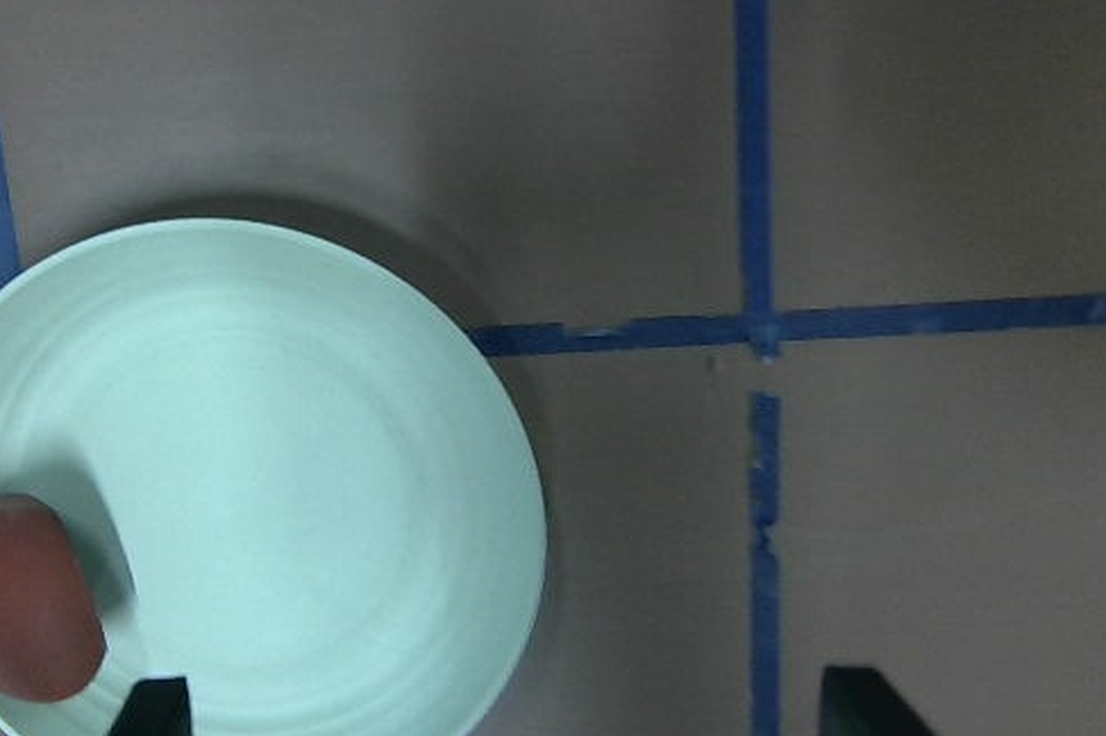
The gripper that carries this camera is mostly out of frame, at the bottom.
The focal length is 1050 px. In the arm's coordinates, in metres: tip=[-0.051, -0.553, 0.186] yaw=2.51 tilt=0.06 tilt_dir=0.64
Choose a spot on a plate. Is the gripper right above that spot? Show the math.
Plate: pixel (278, 453)
Spot straight below the gripper: (469, 417)
Gap right in the picture ≈ -0.062 m
Gap up in the picture ≈ -0.015 m
Picture right, in the arm's axes = (cos(yaw), sin(yaw)) = (cos(2.51), sin(2.51)) = (-0.807, 0.590)
Picture up, in the arm's axes = (-sin(yaw), cos(yaw)) = (-0.590, -0.807)
Move = gap right × picture right + gap up × picture up = -0.062 × (-0.807, 0.590) + (-0.015) × (-0.590, -0.807) = (0.059, -0.024) m
Goal = tip + move = (-0.051, -0.553) + (0.059, -0.024) = (0.008, -0.577) m
Distance to move = √(0.059² + (-0.024)²) = 0.064 m
Lined up (within 0.02 m)? 0.064 ≥ 0.02, so no
